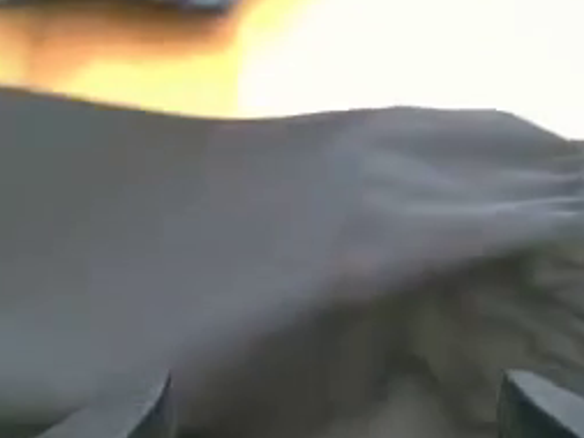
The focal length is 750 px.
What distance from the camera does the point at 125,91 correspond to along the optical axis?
0.31 meters

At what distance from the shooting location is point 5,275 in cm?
24.7

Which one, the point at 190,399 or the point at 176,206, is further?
the point at 176,206

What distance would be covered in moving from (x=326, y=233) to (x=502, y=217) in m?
0.05

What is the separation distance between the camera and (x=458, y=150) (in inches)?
9.93

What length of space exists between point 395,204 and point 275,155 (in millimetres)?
52

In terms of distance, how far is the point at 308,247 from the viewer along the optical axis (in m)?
0.23

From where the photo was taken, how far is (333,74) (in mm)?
312

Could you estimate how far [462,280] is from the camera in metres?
0.21

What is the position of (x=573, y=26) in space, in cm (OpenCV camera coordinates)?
(11.6, -8.0, 32.5)

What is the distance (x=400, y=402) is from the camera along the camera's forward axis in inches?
8.12

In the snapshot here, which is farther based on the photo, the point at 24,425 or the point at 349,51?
the point at 349,51

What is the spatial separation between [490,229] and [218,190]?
0.303 ft

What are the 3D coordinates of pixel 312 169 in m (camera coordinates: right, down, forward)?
(0.007, -0.016, 0.256)

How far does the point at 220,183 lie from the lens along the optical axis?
0.26m

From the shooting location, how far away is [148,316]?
225 millimetres

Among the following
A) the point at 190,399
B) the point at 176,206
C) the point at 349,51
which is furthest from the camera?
the point at 349,51

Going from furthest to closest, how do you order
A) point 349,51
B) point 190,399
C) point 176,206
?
point 349,51 > point 176,206 > point 190,399

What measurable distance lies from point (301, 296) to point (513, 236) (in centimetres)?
6.3

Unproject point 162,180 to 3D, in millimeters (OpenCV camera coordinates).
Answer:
(-46, -13, 265)

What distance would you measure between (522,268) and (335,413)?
6.7cm

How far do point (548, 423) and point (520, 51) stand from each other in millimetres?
254
